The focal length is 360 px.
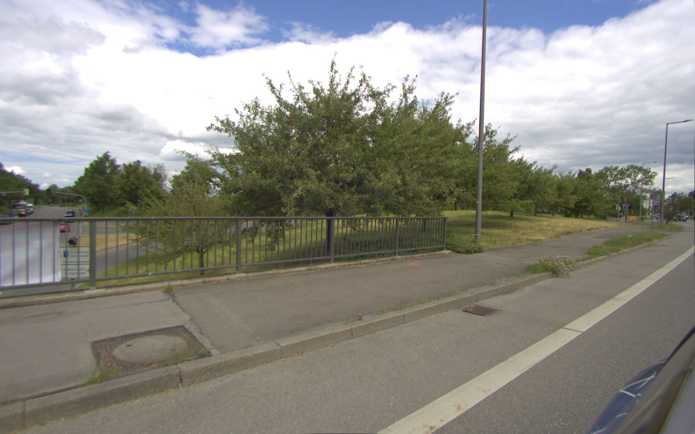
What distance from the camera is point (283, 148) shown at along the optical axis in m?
11.8

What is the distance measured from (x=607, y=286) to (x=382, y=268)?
4.68m

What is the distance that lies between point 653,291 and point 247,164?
36.6ft

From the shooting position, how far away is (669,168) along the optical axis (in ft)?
116

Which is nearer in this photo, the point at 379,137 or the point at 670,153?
the point at 379,137

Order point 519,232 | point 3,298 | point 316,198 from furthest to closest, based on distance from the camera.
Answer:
point 3,298, point 519,232, point 316,198

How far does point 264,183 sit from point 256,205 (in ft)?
11.2

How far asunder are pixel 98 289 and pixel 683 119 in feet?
175

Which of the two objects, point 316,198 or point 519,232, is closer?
point 316,198

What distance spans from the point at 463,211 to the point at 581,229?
1263 centimetres

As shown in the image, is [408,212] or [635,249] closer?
[408,212]

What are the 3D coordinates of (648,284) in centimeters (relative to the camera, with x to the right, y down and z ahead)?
(648, 146, 762)

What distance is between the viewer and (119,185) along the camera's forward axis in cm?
7662

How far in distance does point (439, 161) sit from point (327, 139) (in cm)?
398

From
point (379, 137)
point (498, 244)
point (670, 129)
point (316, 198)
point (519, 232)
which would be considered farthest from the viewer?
point (670, 129)

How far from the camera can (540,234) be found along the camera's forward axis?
2002 cm

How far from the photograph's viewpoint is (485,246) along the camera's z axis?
1155cm

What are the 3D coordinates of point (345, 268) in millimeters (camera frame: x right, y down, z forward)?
(52, 1141, 7619)

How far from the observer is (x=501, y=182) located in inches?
662

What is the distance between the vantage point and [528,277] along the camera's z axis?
7.78 metres

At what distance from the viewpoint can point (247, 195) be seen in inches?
451

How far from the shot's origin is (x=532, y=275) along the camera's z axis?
7.98 metres

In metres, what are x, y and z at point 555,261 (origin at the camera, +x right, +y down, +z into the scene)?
(5.44, 1.19, 9.20)
